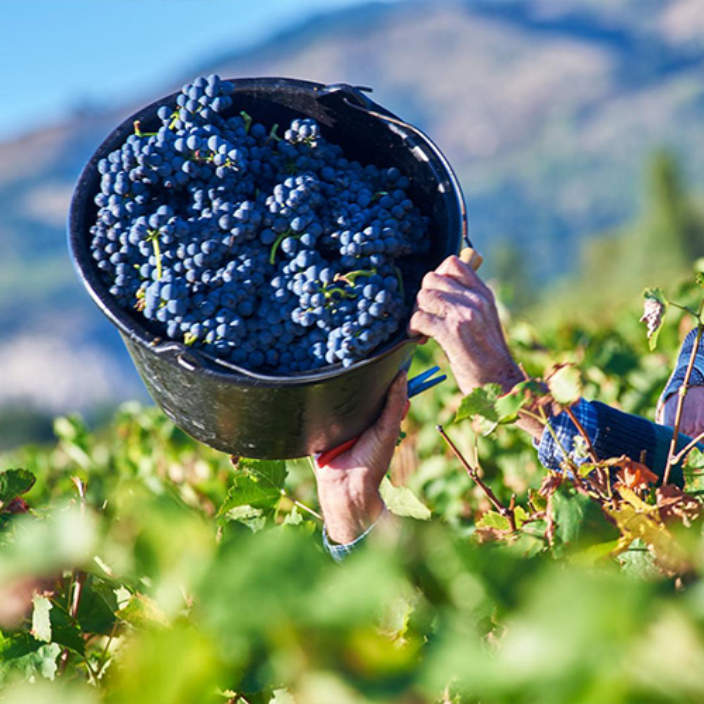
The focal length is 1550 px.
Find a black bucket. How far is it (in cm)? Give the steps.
Position in the image: (241, 390)
Edge pixels: (207, 444), (365, 95)
Apparent size = sqrt((365 - 207)**2 + (444 - 95)**2) = 383 px
Physical size ~ 32.0 cm
Distance = focal length * physical size / apparent size = 1550 * 32.0 / 383 = 129.5 cm
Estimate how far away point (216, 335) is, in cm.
122.6
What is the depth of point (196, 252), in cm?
124.3
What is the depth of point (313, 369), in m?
1.234
